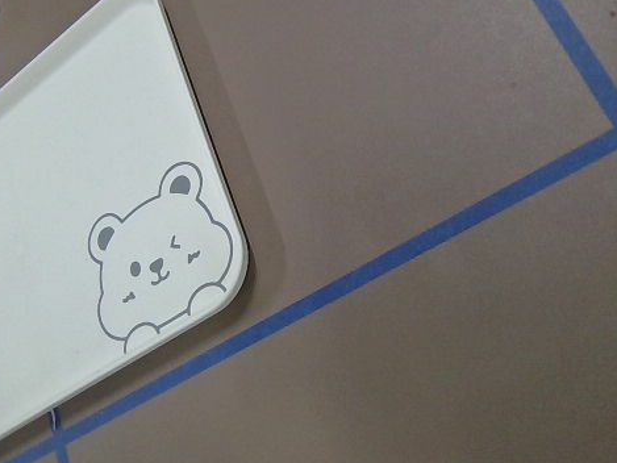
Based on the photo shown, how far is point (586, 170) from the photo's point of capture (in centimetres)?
28.2

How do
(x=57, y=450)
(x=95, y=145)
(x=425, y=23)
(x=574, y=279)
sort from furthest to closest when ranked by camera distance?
(x=95, y=145), (x=57, y=450), (x=425, y=23), (x=574, y=279)

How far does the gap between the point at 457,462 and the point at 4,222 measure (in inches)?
15.27

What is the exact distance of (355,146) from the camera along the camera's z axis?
0.345 m

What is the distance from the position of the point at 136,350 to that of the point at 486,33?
0.273 metres

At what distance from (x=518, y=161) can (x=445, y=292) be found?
0.074m

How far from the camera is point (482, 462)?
27.6cm

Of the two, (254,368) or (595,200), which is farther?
(254,368)

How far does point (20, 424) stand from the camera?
0.412 meters

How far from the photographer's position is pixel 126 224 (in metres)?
0.418

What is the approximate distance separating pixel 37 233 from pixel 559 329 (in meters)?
0.373

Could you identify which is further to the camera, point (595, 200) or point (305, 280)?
point (305, 280)

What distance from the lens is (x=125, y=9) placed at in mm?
464

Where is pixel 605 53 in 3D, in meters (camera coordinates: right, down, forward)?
(0.141, -0.085, 0.290)

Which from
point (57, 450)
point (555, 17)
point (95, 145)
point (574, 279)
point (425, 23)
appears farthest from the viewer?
point (95, 145)

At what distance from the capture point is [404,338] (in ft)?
1.007

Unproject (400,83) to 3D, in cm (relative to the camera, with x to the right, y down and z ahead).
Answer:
(5.1, -8.2, 34.0)

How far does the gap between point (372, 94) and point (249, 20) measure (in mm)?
112

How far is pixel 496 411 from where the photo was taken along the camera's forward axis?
0.910ft

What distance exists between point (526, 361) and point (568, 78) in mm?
138

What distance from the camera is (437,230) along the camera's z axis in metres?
0.311

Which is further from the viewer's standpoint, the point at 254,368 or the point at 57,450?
the point at 57,450

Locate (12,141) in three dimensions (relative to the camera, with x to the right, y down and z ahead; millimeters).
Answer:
(-238, -72, 502)
